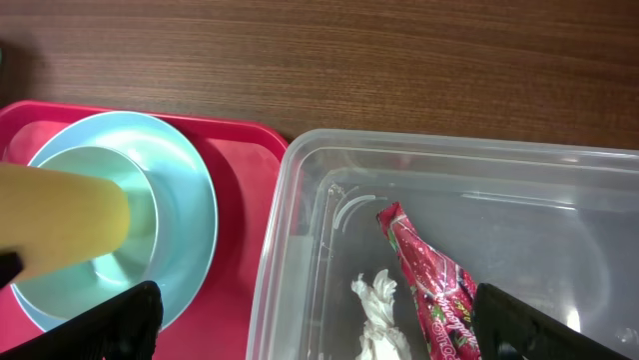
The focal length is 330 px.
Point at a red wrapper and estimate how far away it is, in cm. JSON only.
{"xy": [440, 281], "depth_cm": 21.4}
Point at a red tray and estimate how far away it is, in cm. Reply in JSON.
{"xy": [241, 146], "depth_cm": 26.6}
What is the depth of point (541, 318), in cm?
7.0
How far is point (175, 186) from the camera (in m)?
0.260
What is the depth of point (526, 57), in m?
0.250
